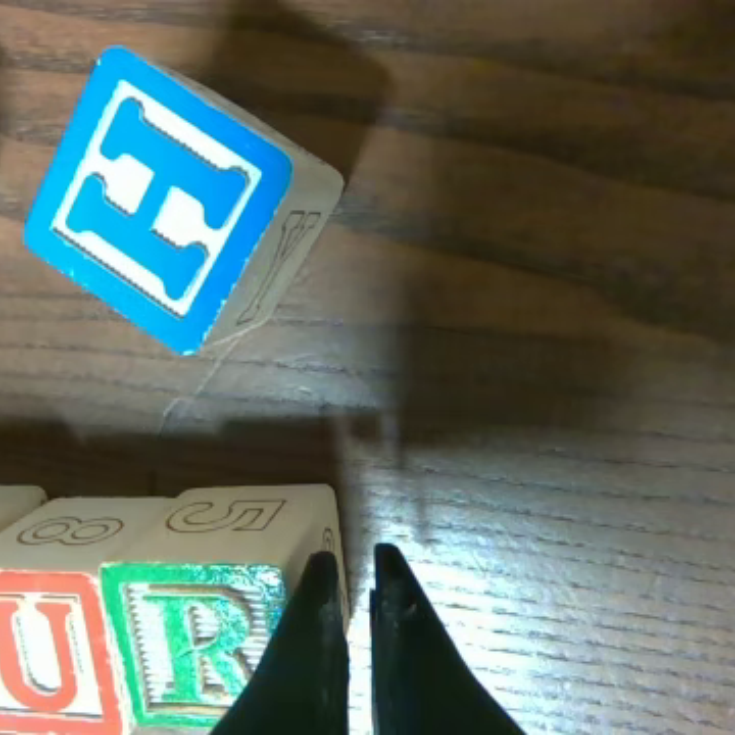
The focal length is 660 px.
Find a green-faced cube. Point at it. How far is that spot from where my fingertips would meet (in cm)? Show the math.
Where the fingertips would meet: at (335, 608), depth ≈ 9.5 cm
Green-faced cube: at (201, 580), depth ≈ 9.5 cm
Ahead = object depth − fingertip depth = 9.5 − 9.5 = 0.0 cm
Right of the fingertips ≈ -1.9 cm
Down from the fingertips ≈ -0.4 cm
Straight-line distance = √(ahead² + right² + down²) = √(0.0² + (-1.9)² + (-0.4)²) = 1.9 cm
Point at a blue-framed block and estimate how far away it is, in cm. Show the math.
Location: (78, 213)
Edges: (98, 295), (206, 103)
Size in pixels = √((206 − 98)² + (295 − 103)²) = 220 px
Actual size ≈ 2.9 cm
Depth = focal length × actual size / size in pixels = 660 × 2.9 / 220 = 8.7 cm
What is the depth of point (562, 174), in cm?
10.2
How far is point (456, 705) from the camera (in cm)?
5.7
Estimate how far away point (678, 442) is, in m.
0.11
